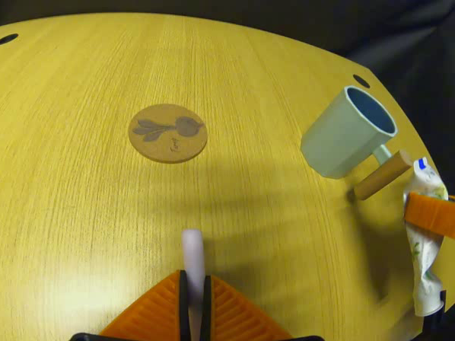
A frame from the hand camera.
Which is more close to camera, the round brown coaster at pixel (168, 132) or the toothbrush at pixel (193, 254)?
The toothbrush
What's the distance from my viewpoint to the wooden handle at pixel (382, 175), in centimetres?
Approx. 18.3 centimetres
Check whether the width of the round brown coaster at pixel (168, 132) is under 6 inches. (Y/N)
Y
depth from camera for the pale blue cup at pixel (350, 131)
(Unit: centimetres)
Approx. 19.2 centimetres
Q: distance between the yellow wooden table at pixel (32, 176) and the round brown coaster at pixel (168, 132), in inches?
Approx. 5.8 inches
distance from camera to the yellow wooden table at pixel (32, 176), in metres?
Approx. 0.192 metres
